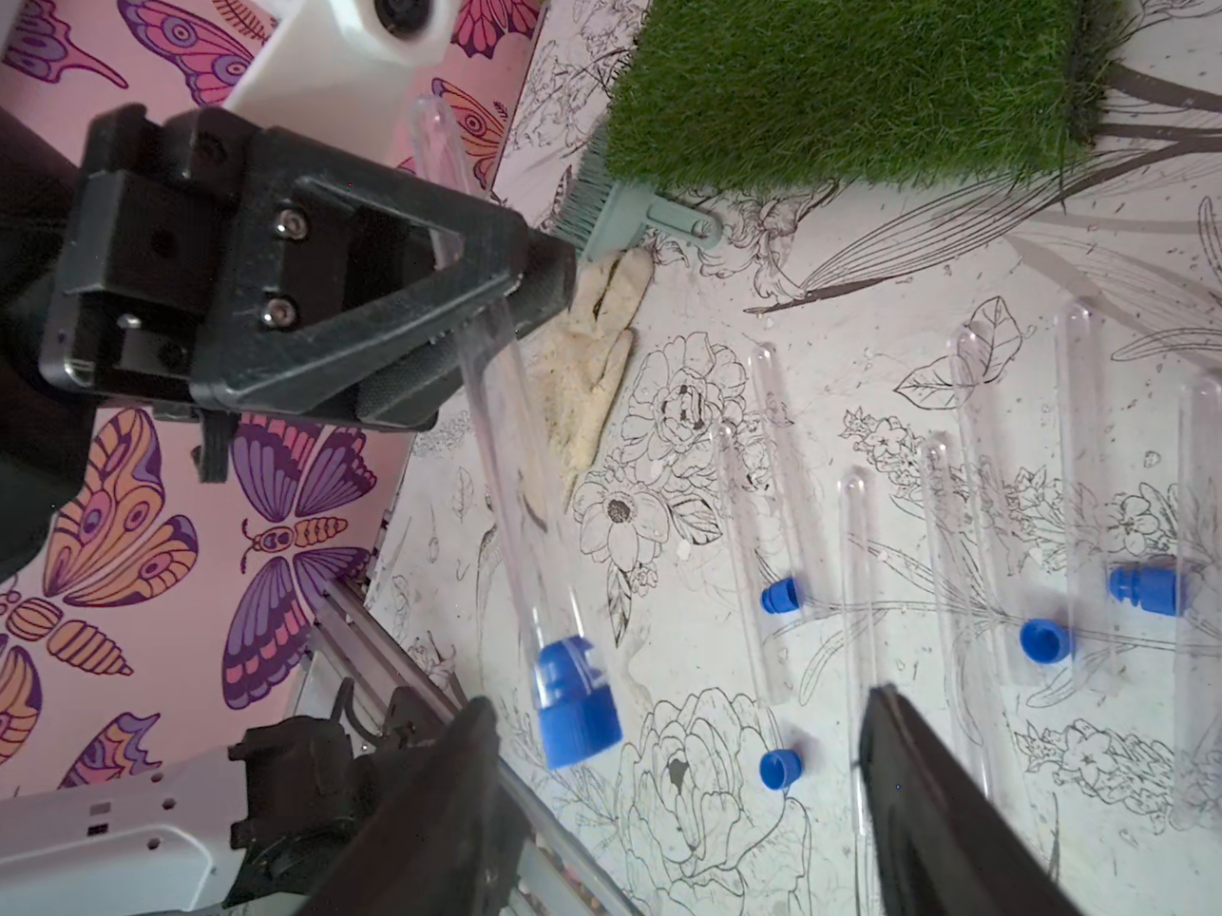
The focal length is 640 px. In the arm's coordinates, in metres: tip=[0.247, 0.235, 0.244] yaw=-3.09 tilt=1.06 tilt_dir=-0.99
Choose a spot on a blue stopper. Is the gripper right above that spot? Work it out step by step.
Blue stopper: pixel (574, 701)
Spot straight below the gripper: (1077, 689)
Error right in the image ~ -0.038 m
Error up in the image ~ 0.002 m
Image right, in the arm's axes = (cos(yaw), sin(yaw)) = (cos(-3.09), sin(-3.09)) = (-0.999, -0.052)
Image up, in the arm's axes = (-sin(yaw), cos(yaw)) = (0.052, -0.999)
Move = error right * image right + error up * image up = -0.038 * (-0.999, -0.052) + 0.002 * (0.052, -0.999) = (0.038, 0.000) m
New position = tip + move = (0.247, 0.235) + (0.038, 0.000) = (0.285, 0.235) m
Distance to move = sqrt(0.038**2 + 0.000**2) = 0.038 m
Lined up (within 0.02 m)? 0.038 >= 0.02, so no
